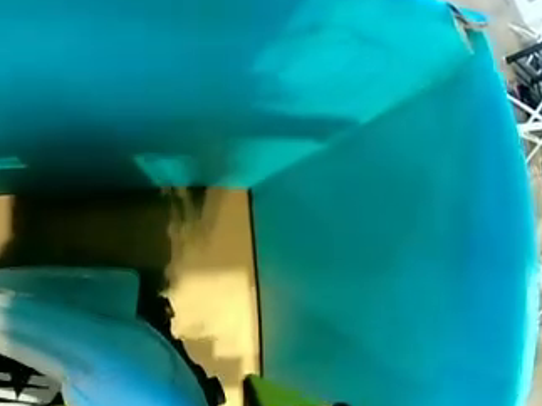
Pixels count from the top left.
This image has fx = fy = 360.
Is the camera closer to the box walls at column 79, row 47 than to the point at column 277, row 339?
yes
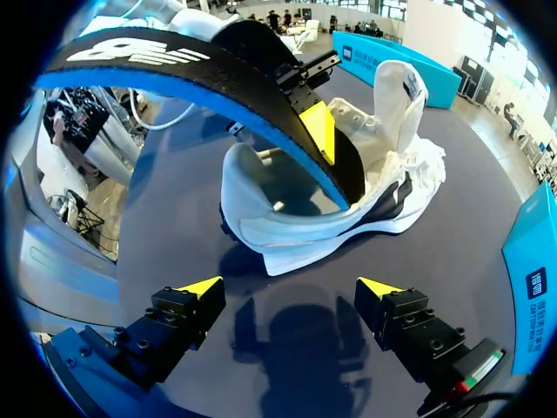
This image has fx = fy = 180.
Is the camera closer to the point at column 177, row 282 than to the shoe at column 348, row 213?
no
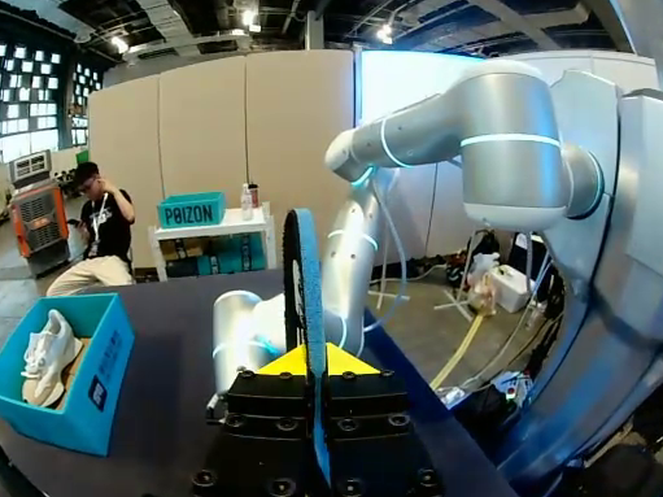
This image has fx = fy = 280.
Is the camera closer to the point at column 549, row 301 than to the point at column 178, row 229?
no
